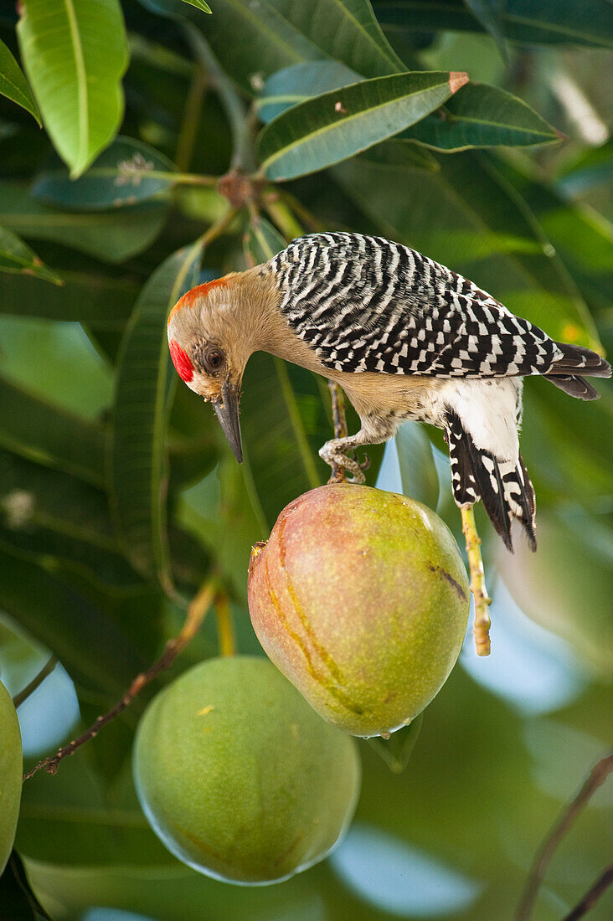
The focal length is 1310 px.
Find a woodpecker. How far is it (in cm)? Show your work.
Location: (385, 355)
Endpoints: (190, 292), (592, 398)
Size in pixels = √((592 − 190)² + (398 − 292)²) = 416 px
Real size ≈ 15.3 cm
Distance = focal length × real size ÷ size in pixels = 1310 × 15.3 ÷ 416 = 48.2 cm
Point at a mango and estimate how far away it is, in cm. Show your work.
Location: (360, 605)
Endpoints: (329, 486), (394, 730)
Size in pixels = √((394 − 329)² + (730 − 486)²) = 253 px
Real size ≈ 8.8 cm
Distance = focal length × real size ÷ size in pixels = 1310 × 8.8 ÷ 253 = 45.6 cm
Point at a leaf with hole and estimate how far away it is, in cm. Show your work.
Location: (349, 120)
Endpoints: (261, 157), (466, 74)
Size in pixels = √((466 − 261)² + (157 − 74)²) = 221 px
Real size ≈ 8.3 cm
Distance = focal length × real size ÷ size in pixels = 1310 × 8.3 ÷ 221 = 49.2 cm
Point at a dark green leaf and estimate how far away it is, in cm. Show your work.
Location: (147, 417)
Endpoints: (134, 563), (172, 254)
Size in pixels = √((172 − 134)² + (563 − 254)²) = 311 px
Real size ≈ 14.2 cm
Distance = focal length × real size ÷ size in pixels = 1310 × 14.2 ÷ 311 = 59.8 cm
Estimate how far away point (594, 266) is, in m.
0.77
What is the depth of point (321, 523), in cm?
45.9
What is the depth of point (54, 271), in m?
0.71
